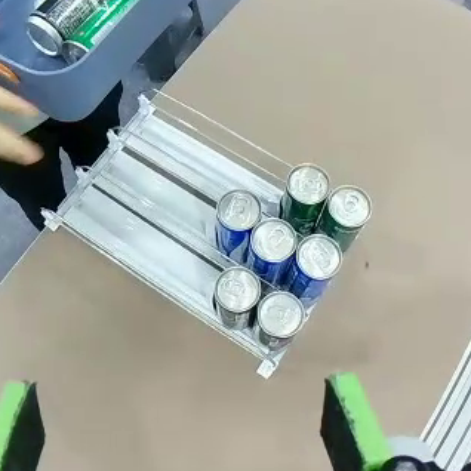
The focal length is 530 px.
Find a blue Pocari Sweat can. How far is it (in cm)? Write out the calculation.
Pixel: (237, 209)
Endpoints: (217, 217), (252, 230)
Size in pixels = √((252 - 217)² + (230 - 217)²) = 37 px
Real size ≈ 4.1 cm
Distance from the camera = focal length · real size / size in pixels = 530 · 4.1 / 37 = 58.7 cm
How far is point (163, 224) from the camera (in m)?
0.742
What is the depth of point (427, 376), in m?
0.646
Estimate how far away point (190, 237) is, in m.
0.732
